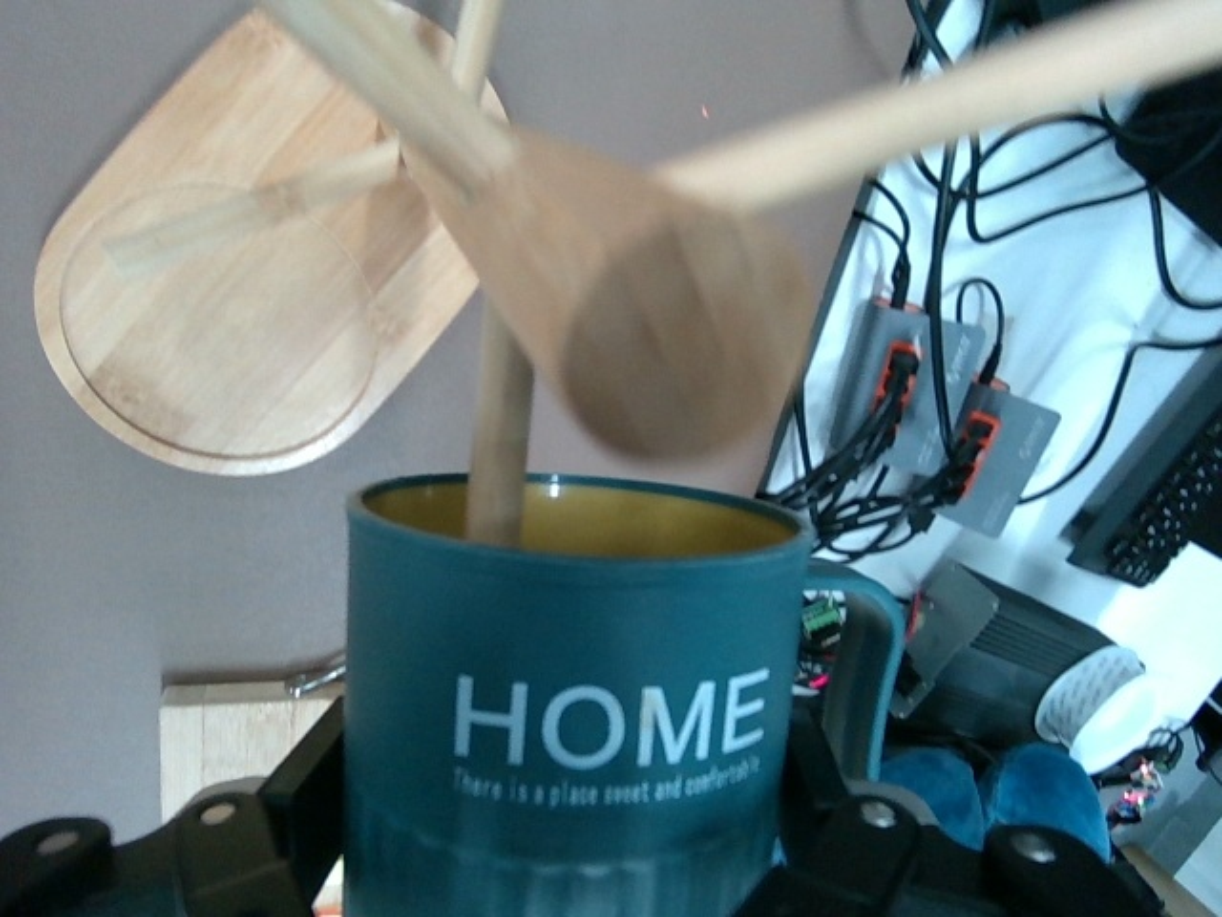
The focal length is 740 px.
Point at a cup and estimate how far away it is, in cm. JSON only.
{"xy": [566, 707], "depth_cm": 9.5}
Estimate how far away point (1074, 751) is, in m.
0.60
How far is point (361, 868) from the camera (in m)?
0.11
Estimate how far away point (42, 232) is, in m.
0.28
